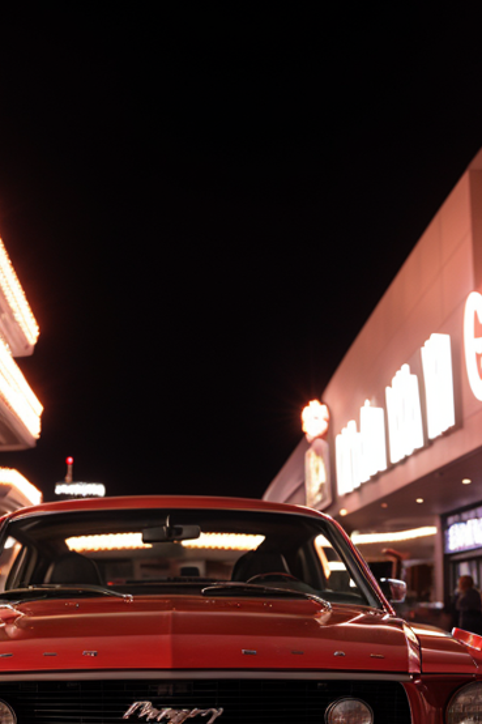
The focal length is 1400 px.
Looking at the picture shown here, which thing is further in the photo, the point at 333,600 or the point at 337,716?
the point at 333,600

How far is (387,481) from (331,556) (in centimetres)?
3456

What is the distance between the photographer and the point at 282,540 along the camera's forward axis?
21.0 feet

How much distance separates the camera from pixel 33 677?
4416mm

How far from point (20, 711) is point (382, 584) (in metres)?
2.40

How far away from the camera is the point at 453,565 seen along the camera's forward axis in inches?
1743

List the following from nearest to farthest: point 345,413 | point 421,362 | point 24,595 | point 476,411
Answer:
1. point 24,595
2. point 476,411
3. point 421,362
4. point 345,413

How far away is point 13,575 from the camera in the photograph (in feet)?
20.6

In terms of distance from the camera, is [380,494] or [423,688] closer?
[423,688]

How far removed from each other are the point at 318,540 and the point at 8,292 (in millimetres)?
28209

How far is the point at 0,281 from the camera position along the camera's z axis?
31.7 m

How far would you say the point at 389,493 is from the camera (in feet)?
134

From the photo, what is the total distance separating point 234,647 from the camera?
449cm

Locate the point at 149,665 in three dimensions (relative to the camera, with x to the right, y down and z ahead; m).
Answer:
(-0.29, 0.95, 4.39)

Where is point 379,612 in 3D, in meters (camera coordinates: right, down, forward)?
(0.55, 1.00, 5.64)

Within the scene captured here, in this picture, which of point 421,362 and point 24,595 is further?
point 421,362

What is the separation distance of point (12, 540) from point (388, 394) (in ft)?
112

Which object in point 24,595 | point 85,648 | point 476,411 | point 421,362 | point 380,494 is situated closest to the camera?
point 85,648

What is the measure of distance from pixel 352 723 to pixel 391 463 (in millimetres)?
35474

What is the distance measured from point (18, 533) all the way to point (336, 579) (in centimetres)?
148

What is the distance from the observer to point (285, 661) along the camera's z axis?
444cm

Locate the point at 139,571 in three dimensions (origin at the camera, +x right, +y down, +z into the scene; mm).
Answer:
(-555, 1140, 7632)

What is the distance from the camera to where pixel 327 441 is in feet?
200
